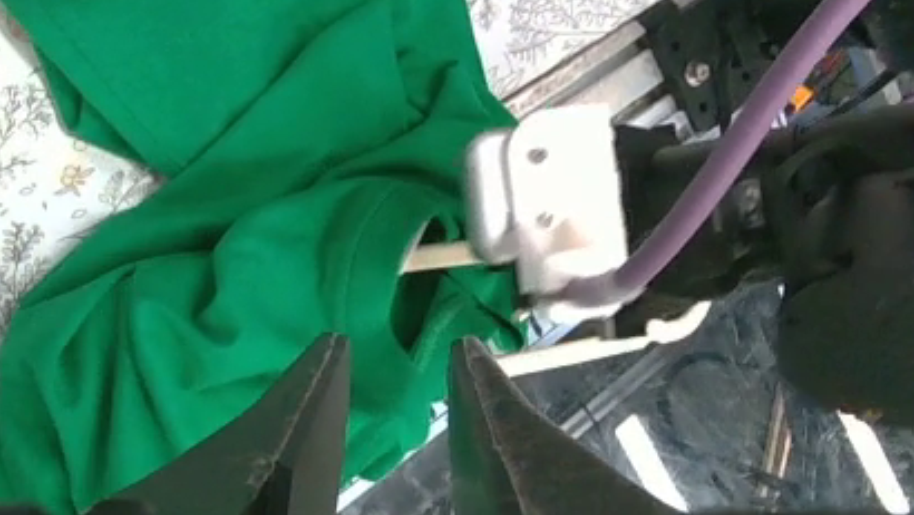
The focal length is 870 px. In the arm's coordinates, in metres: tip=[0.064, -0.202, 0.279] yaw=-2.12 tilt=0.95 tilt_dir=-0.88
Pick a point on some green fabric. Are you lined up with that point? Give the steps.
Green fabric: at (261, 47)
Spot straight below the gripper: (176, 296)
Error right in the picture ≈ 0.044 m
Error up in the picture ≈ 0.108 m
Picture right, in the arm's axes = (cos(yaw), sin(yaw)) = (cos(-2.12), sin(-2.12)) = (-0.522, -0.853)
Picture up, in the arm's axes = (-sin(yaw), cos(yaw)) = (0.853, -0.522)
Move = error right × picture right + error up × picture up = 0.044 × (-0.522, -0.853) + 0.108 × (0.853, -0.522) = (0.069, -0.094) m
New position = tip + move = (0.064, -0.202) + (0.069, -0.094) = (0.133, -0.296) m
Distance to move = √(0.069² + (-0.094)²) = 0.117 m
Lined up (within 0.02 m)? 0.117 ≥ 0.02, so no
